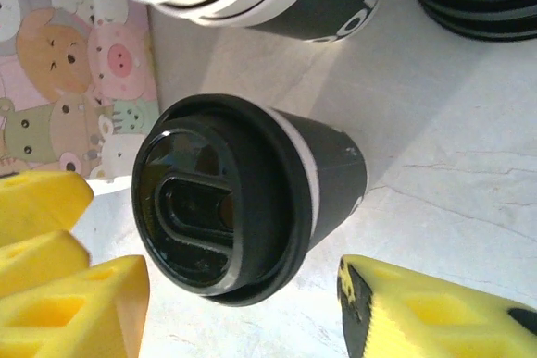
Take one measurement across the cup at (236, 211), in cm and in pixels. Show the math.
Real size ≈ 7.9 cm
Edges: (205, 297), (275, 109)
Size in pixels = √((275 − 205)² + (297 − 109)²) = 201 px
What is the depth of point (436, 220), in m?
0.20
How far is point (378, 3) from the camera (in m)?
0.21
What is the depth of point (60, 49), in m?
0.26
